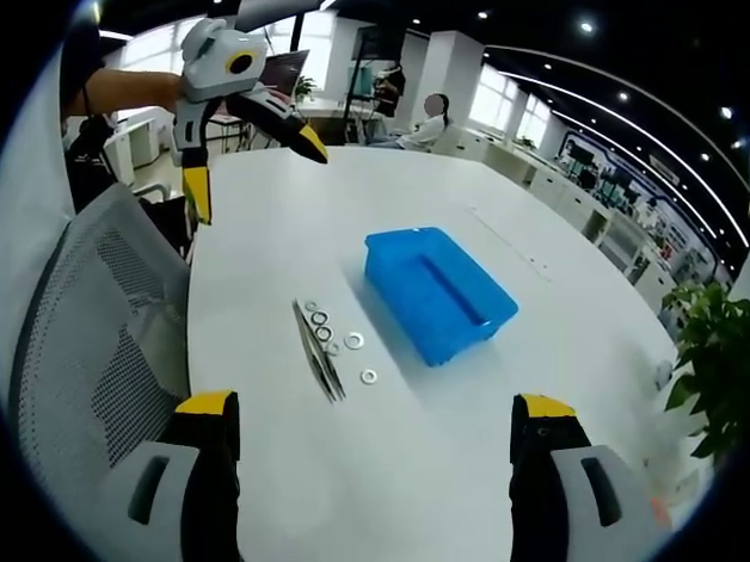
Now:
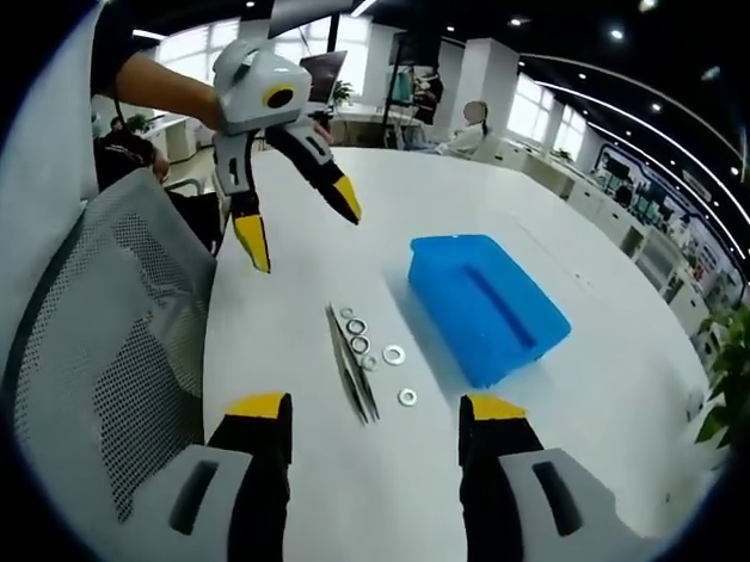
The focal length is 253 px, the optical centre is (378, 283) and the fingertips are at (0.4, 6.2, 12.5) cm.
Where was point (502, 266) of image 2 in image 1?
[452, 255]
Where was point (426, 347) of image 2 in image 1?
[384, 332]
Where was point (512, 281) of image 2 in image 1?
[462, 268]
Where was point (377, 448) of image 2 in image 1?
[344, 424]
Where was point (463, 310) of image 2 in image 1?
[413, 297]
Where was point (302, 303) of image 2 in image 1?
[270, 301]
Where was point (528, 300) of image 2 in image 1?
[477, 285]
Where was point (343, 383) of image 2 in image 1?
[311, 368]
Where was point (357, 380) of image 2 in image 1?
[324, 365]
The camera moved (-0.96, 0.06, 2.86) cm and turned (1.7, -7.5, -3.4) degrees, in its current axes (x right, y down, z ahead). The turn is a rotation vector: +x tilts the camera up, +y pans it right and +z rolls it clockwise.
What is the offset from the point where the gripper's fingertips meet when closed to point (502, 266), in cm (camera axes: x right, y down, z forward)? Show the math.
Match in image 1: (452, 255)
Lens distortion: too large to triangulate
Estimated depth ≈ 29.0 cm
Right of the camera ≈ 15.5 cm
Down from the camera ≈ -2.1 cm
Offset = (right, down, depth) - fingertips = (15.5, -2.1, 29.0) - (0.4, 6.2, 12.5) = (15.1, -8.3, 16.5) cm
Between the fingers? no
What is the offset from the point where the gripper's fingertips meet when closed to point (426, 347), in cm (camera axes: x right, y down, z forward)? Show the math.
Match in image 1: (384, 332)
Lens distortion: too large to triangulate
Estimated depth ≈ 23.3 cm
Right of the camera ≈ 4.6 cm
Down from the camera ≈ 6.2 cm
Offset = (right, down, depth) - fingertips = (4.6, 6.2, 23.3) - (0.4, 6.2, 12.5) = (4.2, 0.0, 10.8) cm
Between the fingers? no
